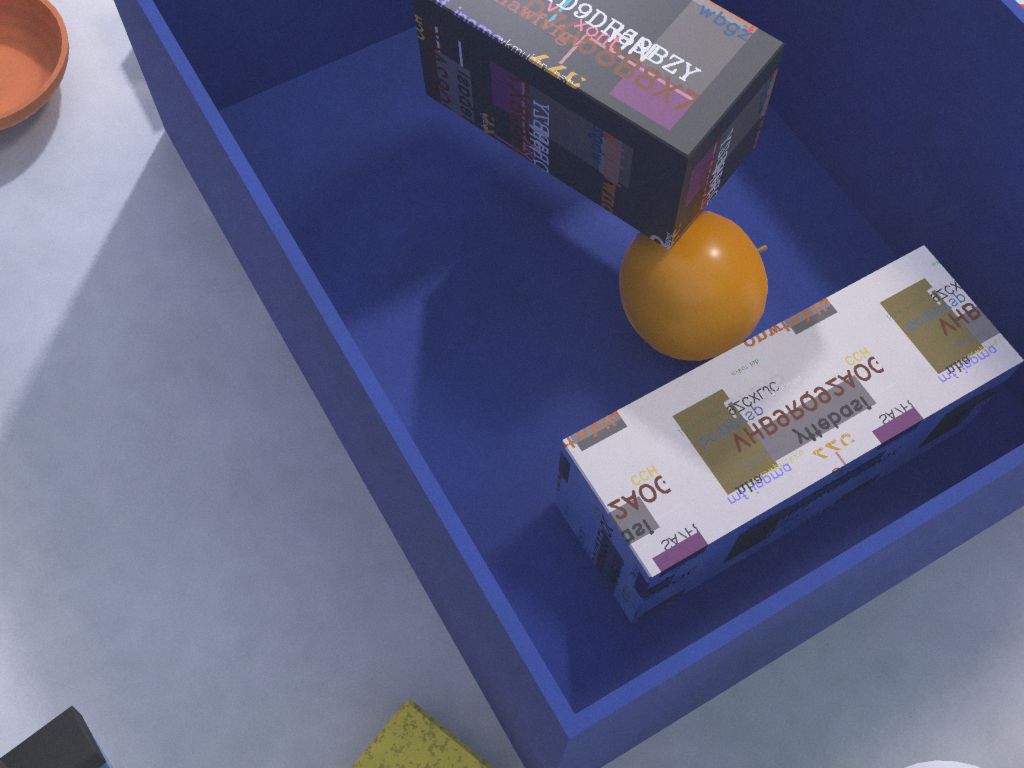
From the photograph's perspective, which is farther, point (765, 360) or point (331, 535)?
point (331, 535)

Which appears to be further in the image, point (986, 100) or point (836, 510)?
point (836, 510)

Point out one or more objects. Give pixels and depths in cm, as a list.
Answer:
- box (608, 94): 47.4 cm

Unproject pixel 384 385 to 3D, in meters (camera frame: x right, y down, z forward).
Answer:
(-0.062, 0.001, 0.574)

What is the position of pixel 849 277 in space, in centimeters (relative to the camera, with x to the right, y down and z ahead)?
(17.3, -5.4, 60.4)

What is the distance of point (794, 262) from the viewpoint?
0.608 m

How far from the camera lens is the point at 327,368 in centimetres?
46.3

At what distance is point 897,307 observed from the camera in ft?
1.691

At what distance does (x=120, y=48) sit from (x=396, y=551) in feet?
1.105

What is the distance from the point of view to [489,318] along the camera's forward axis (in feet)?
1.938

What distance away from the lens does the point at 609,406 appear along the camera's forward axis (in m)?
0.571

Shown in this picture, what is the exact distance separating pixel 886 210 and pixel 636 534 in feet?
0.796

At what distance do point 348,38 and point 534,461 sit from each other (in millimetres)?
265

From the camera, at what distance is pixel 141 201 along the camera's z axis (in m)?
0.620

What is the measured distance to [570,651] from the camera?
1.706 feet

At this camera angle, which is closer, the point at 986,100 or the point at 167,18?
the point at 986,100

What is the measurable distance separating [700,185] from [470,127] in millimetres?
179

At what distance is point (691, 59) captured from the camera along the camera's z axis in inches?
18.88
